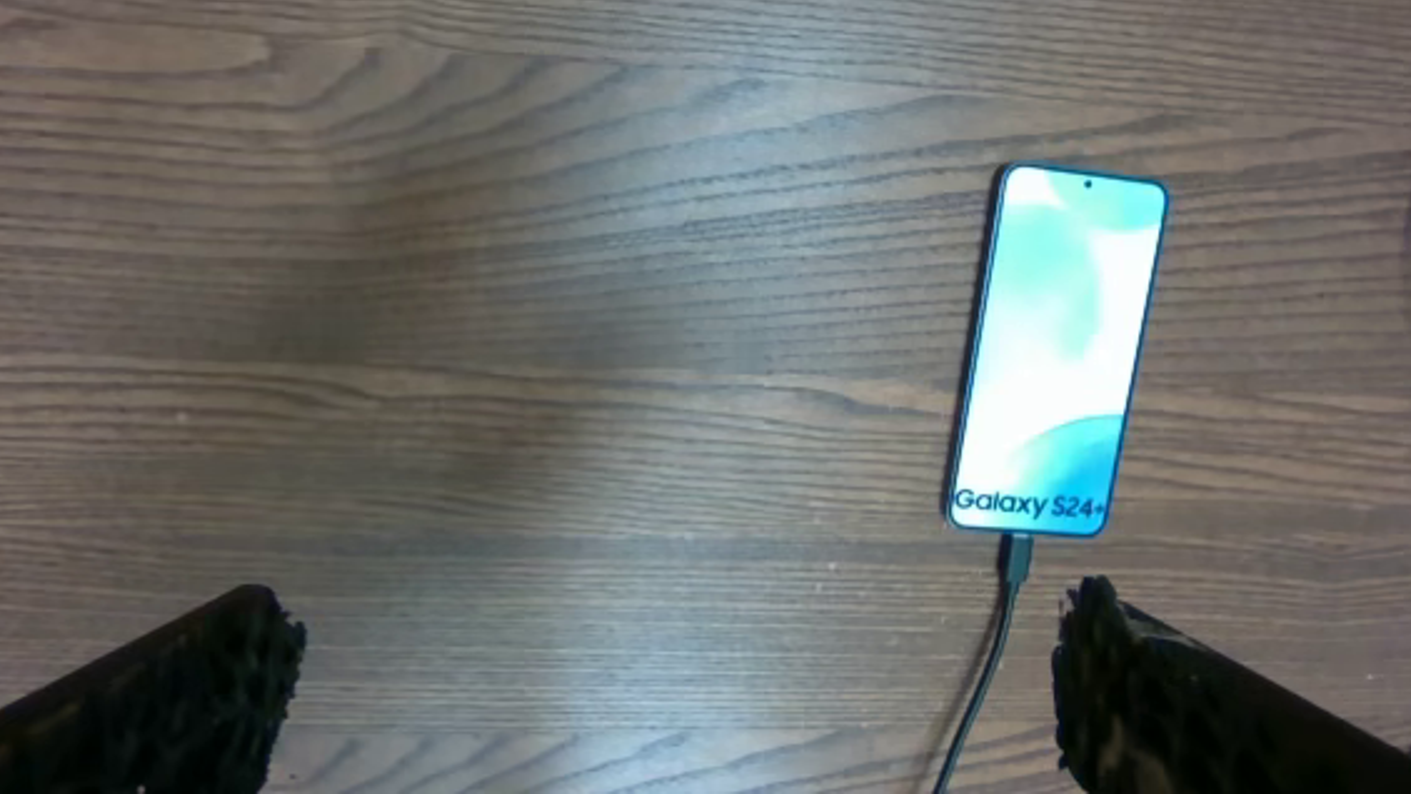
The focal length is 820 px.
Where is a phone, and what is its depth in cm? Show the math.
Pixel: (1075, 218)
Edges: (1026, 530), (1086, 173)
Size in pixels = √((1086 − 1026)² + (530 − 173)²) = 362 px
Actual size ≈ 15.4 cm
Distance from the camera = focal length × actual size / size in pixels = 820 × 15.4 / 362 = 34.9 cm
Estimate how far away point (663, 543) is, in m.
0.346
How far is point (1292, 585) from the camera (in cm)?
38.8
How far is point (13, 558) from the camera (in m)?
0.317
